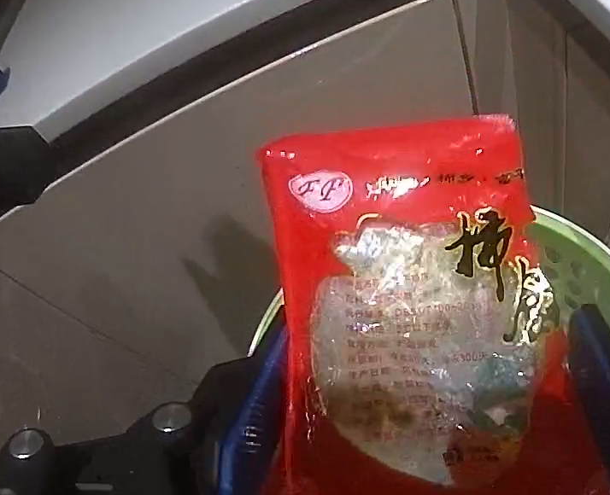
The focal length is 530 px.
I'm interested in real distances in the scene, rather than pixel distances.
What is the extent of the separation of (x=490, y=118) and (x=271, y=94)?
0.785 feet

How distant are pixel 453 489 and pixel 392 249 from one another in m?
0.06

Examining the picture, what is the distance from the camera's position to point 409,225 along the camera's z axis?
12.3 centimetres

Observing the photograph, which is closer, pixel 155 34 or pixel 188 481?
pixel 188 481

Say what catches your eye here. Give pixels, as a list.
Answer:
- clear window [412, 304]

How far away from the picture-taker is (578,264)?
1.010ft

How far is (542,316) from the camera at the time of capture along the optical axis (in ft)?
0.35

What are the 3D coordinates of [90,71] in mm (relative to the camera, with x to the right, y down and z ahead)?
(-146, -108, 313)

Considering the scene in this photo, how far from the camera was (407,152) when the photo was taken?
0.13 meters

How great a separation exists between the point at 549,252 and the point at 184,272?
30.9cm

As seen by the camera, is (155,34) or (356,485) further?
(155,34)

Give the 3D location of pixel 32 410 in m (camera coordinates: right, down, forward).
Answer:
(-0.362, 0.213, 0.594)

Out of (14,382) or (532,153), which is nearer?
(532,153)

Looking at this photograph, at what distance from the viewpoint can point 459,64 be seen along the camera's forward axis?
35.9 cm

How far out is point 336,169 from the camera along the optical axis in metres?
0.13

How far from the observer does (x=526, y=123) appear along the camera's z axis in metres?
0.40

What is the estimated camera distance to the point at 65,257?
41.7cm

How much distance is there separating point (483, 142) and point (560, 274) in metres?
0.25
